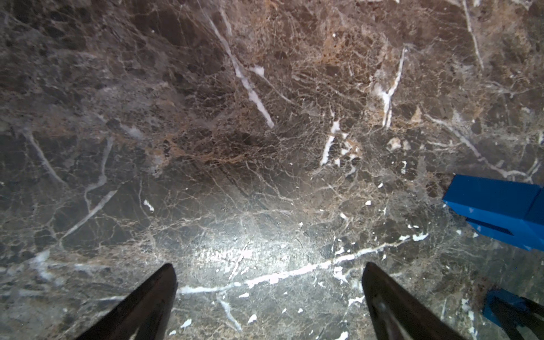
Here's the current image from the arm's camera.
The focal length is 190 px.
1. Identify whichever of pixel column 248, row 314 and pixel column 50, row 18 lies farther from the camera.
Pixel column 248, row 314.
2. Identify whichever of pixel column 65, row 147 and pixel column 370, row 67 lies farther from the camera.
Pixel column 370, row 67.
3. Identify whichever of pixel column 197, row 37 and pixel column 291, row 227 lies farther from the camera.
Pixel column 291, row 227.
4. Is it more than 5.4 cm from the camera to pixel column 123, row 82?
Yep.
